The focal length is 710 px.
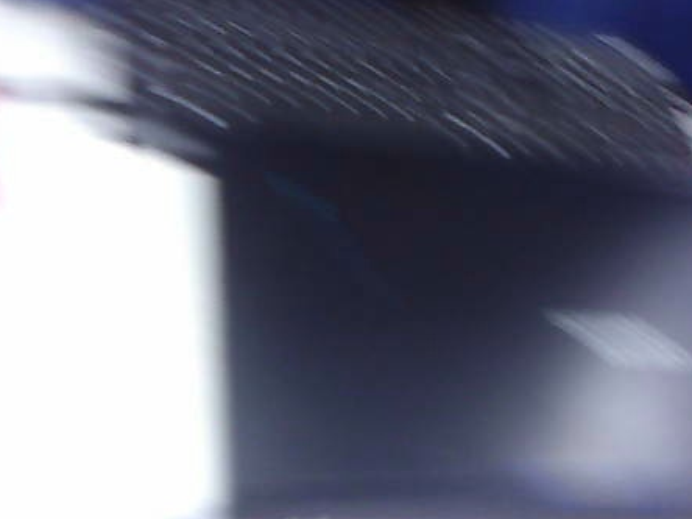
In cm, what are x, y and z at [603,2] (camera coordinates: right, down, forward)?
(26.1, -26.0, 70.4)

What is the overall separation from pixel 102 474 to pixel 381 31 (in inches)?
14.41

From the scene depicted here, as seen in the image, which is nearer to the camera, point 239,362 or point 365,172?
point 239,362

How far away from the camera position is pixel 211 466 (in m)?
0.214

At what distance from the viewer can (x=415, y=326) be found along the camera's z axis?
28.0 centimetres

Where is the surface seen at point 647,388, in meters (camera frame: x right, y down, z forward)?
(0.120, 0.051, 0.278)

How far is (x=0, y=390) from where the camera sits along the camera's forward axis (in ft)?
0.773

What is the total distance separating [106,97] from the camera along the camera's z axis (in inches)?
15.62

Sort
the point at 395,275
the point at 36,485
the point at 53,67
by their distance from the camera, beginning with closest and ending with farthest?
the point at 36,485, the point at 395,275, the point at 53,67

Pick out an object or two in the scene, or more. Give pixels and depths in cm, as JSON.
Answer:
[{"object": "keyboard", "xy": [393, 75], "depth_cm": 46.7}, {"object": "laptop", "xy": [487, 338], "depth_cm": 28.2}]

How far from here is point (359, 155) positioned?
397 mm

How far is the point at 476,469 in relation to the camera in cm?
22.9

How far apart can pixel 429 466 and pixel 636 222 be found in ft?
0.766

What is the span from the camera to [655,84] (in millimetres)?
555

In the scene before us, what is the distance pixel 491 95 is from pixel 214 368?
0.323 meters

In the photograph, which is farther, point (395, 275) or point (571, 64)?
point (571, 64)

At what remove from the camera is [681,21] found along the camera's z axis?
0.744 m

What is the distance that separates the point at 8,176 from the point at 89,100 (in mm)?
93
